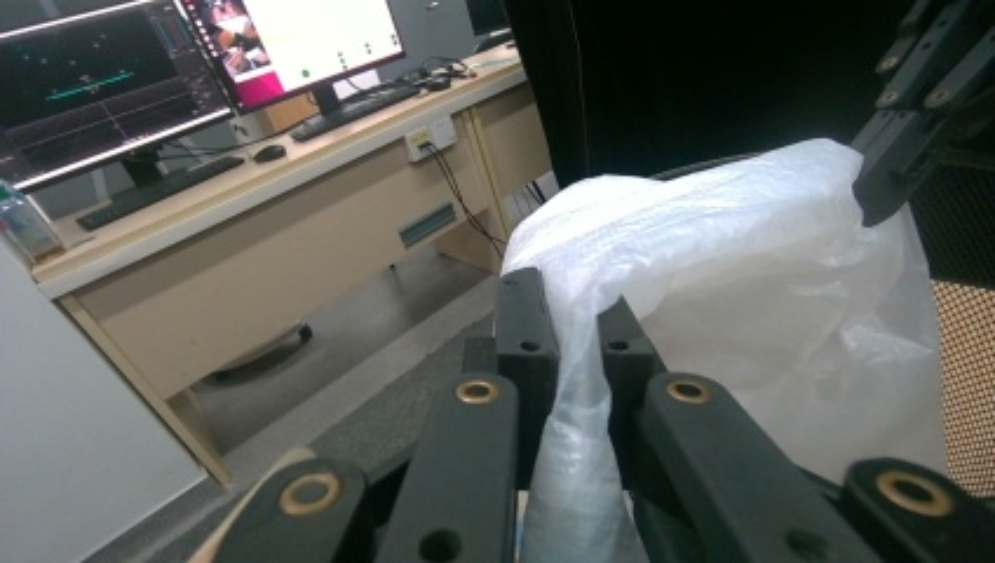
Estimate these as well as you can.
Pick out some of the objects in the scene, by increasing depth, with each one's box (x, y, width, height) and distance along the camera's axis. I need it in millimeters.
- clear plastic bottle: [0, 181, 63, 82]; 1071 mm
- computer monitor: [0, 0, 232, 192]; 1323 mm
- black keyboard: [77, 155, 167, 75]; 1363 mm
- black computer mouse: [253, 143, 33, 21]; 1426 mm
- computer monitor: [178, 0, 226, 113]; 1544 mm
- white power socket: [406, 115, 49, 47]; 1575 mm
- black keyboard: [289, 84, 131, 57]; 1689 mm
- black computer mouse: [422, 75, 29, 16]; 1691 mm

